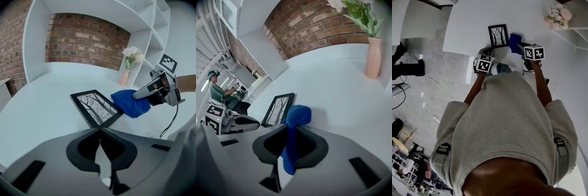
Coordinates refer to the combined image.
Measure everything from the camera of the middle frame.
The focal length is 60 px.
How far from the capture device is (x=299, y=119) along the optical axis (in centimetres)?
10.8

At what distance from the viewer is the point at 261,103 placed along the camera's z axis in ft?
1.155

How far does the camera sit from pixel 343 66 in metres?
0.209

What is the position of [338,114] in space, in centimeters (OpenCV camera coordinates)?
(10.9, 4.2, 12.1)

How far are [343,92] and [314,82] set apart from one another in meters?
0.118

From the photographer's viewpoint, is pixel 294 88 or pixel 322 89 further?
pixel 294 88

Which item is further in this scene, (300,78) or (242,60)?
(242,60)

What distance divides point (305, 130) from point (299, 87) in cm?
20.5

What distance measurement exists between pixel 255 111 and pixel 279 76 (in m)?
0.372

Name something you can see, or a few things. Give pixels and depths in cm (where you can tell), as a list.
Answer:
- person [220,94]
- blue cloth [294,126]: 9.9 cm

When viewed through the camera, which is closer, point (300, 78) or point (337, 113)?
point (337, 113)

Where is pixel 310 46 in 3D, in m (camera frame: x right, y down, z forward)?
(0.134, -0.401, 0.361)

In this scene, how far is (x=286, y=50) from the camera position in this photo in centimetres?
50.0

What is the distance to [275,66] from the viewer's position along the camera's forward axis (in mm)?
514

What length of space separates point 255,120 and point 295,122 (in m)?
0.177

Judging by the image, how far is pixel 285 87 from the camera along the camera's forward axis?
1.084 ft

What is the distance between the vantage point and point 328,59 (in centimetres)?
30.6

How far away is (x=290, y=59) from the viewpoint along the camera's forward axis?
0.487 m
